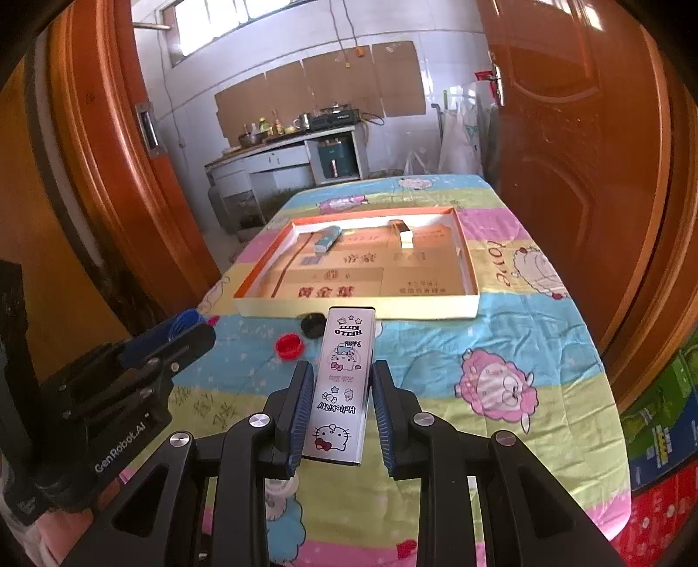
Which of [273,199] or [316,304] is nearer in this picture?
[316,304]

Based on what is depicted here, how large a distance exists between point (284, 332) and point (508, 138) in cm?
106.5

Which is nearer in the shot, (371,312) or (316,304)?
(371,312)

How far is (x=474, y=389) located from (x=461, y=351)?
43 millimetres

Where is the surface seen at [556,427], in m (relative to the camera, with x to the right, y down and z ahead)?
(0.178, 0.108, 0.154)

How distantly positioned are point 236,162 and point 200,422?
197.3cm

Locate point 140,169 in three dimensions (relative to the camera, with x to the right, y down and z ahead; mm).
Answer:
(-287, -183, 265)

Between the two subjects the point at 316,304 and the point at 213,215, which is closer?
the point at 316,304

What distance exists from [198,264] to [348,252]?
0.829ft

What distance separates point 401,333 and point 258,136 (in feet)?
6.39

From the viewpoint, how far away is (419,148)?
185.2 cm

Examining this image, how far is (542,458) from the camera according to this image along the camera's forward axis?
0.14 metres

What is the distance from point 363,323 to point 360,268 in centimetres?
23.9

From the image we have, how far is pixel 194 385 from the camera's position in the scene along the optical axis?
0.888 feet

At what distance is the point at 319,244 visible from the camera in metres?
0.42

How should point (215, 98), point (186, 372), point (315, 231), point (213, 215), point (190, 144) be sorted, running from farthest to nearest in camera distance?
1. point (213, 215)
2. point (190, 144)
3. point (215, 98)
4. point (315, 231)
5. point (186, 372)

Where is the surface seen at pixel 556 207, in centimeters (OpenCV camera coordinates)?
(60.7, -26.2, 56.1)

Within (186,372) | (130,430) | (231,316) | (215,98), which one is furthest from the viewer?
(215,98)

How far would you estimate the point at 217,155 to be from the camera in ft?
7.04

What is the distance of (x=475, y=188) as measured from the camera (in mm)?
549

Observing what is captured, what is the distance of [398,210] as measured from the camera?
0.43m

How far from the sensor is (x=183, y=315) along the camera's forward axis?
16.5 cm

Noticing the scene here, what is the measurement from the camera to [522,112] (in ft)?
1.91
